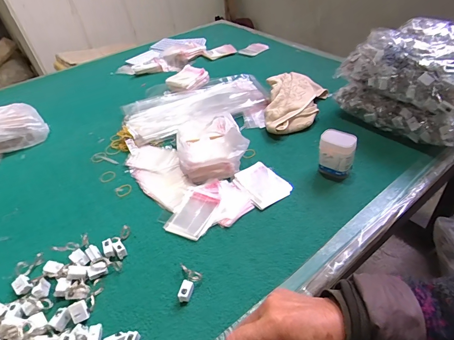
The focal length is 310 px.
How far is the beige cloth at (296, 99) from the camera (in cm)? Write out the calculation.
Edges: (270, 95), (328, 95)
True span ≈ 15.0 cm
Apparent span = 328 - 270 = 58 px
Distance from the camera = focal length · true span / apparent span = 310 · 15.0 / 58 = 80.2 cm
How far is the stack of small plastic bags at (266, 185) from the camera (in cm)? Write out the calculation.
Edges: (248, 167), (278, 201)
True span ≈ 9.1 cm
Apparent span = √((278 - 248)² + (201 - 167)²) = 45 px
Distance from the camera = focal length · true span / apparent span = 310 · 9.1 / 45 = 62.7 cm
